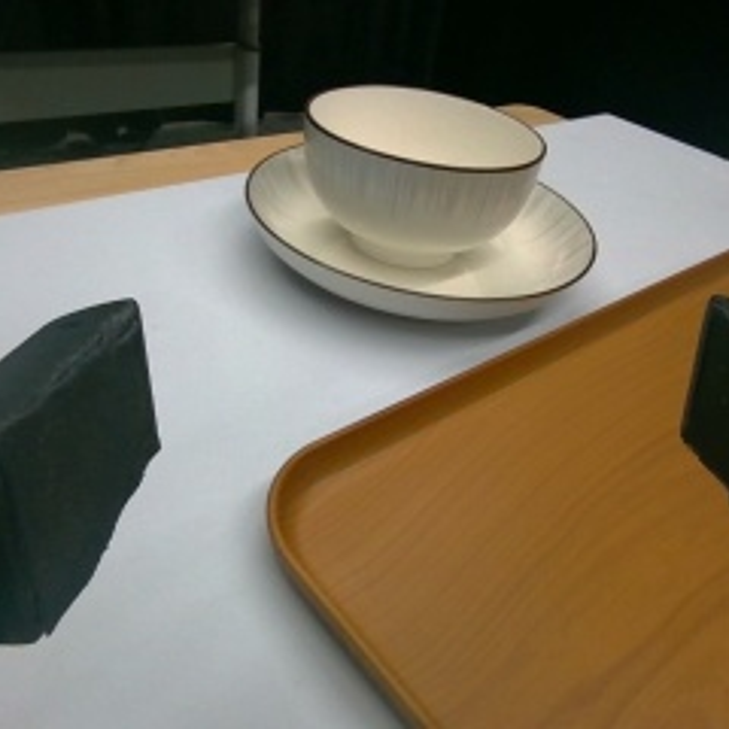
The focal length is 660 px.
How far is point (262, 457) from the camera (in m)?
0.227
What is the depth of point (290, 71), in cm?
211.6
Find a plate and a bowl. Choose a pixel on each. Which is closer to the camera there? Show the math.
Plate: pixel (499, 280), depth ≈ 33.9 cm
Bowl: pixel (423, 189), depth ≈ 27.6 cm
Depths: 27.6 < 33.9
Answer: bowl
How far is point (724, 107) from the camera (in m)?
0.812
